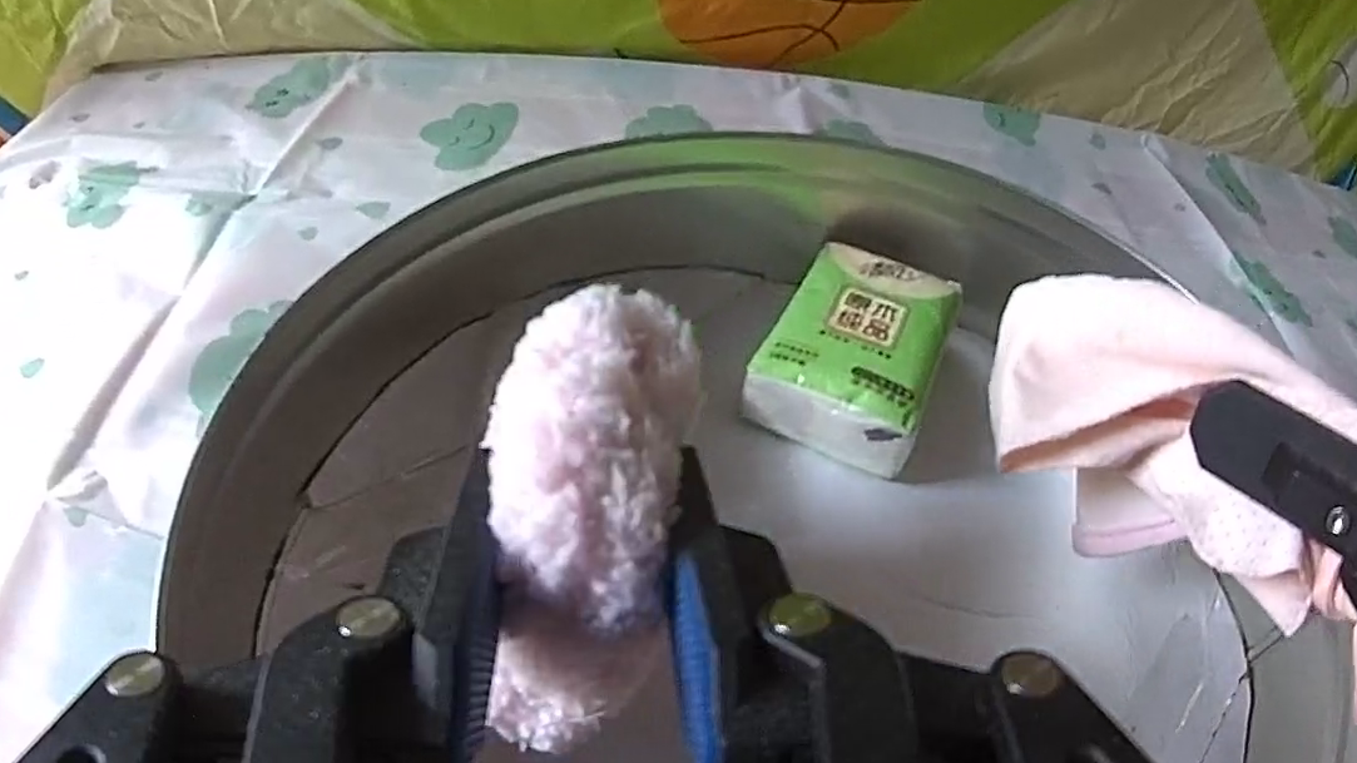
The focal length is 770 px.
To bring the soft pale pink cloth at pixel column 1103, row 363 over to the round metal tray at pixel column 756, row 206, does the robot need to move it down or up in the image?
up
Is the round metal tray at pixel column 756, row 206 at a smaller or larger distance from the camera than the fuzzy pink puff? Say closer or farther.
farther
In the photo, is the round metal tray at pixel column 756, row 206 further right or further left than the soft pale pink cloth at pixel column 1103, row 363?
left
